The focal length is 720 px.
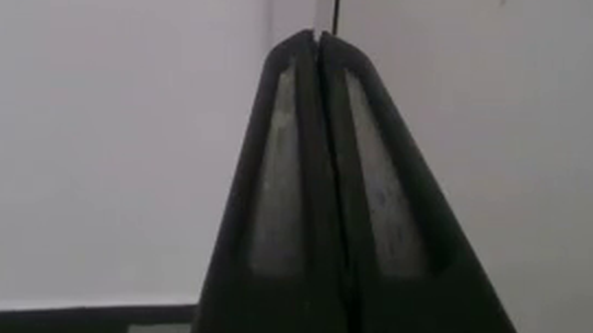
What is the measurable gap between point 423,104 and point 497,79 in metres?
0.04

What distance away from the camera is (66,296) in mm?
819

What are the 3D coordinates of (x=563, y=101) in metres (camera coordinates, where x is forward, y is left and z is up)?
(0.359, -0.133, 0.033)

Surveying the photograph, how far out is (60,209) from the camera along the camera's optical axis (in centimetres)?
72.2

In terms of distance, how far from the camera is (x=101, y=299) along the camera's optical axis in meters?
0.83

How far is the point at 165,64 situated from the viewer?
0.61m

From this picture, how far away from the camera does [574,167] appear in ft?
1.30

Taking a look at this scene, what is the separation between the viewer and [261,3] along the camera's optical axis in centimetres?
57.9

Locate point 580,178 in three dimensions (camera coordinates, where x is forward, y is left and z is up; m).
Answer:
(0.404, -0.157, -0.006)

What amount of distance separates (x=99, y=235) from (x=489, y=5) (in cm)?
55.6

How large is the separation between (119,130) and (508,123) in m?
0.40

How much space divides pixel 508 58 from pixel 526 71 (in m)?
0.01

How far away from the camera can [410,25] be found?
31.0 cm

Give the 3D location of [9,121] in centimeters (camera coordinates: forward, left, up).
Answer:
(63.7, 26.7, 4.1)

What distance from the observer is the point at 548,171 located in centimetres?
39.6

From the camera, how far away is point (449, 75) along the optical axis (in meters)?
0.34
